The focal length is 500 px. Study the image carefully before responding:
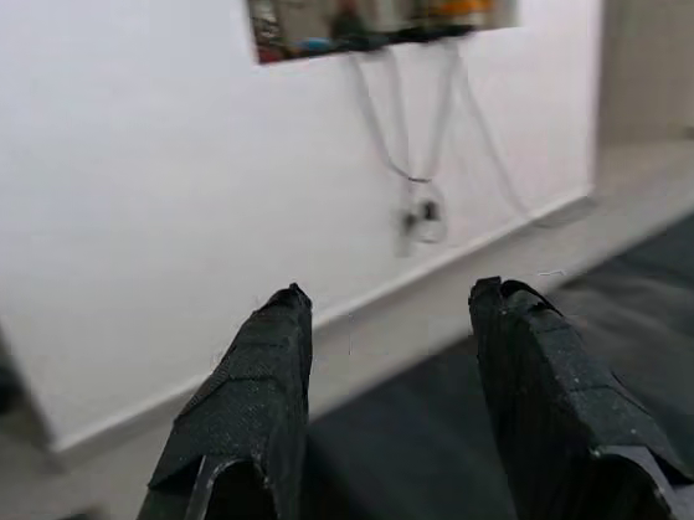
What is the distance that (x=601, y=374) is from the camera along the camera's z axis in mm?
69

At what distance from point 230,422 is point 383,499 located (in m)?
0.154

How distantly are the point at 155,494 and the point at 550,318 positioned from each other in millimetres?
62

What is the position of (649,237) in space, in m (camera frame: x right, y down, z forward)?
(0.227, -0.017, 0.374)

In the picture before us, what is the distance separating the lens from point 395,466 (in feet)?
0.688

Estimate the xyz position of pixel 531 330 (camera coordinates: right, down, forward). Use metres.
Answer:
(0.028, 0.011, 0.077)

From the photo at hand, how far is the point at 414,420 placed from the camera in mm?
233

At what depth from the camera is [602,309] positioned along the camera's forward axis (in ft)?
0.969

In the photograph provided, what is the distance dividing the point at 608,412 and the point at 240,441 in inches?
1.80

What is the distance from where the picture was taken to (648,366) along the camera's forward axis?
24.7 centimetres

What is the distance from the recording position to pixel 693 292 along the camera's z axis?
0.985ft

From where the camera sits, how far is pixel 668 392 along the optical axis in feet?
0.753

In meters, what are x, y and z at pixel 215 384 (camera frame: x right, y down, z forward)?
(-0.018, 0.017, 0.070)

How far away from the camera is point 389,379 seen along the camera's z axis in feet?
0.867

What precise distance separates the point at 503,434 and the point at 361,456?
0.147m

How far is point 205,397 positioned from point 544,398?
4.6 centimetres

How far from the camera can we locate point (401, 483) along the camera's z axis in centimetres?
20.1
